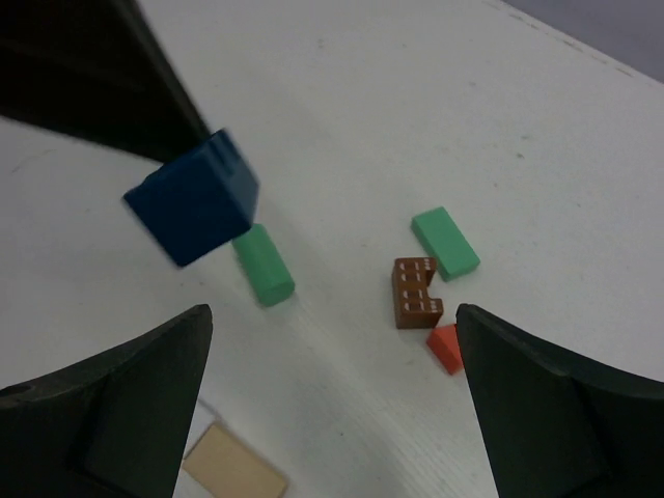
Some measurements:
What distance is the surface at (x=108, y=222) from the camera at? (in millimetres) 339mm
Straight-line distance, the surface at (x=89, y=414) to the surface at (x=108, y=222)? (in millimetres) 308mm
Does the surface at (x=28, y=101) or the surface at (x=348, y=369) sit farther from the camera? the surface at (x=348, y=369)
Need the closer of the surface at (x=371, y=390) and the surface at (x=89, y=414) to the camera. the surface at (x=89, y=414)
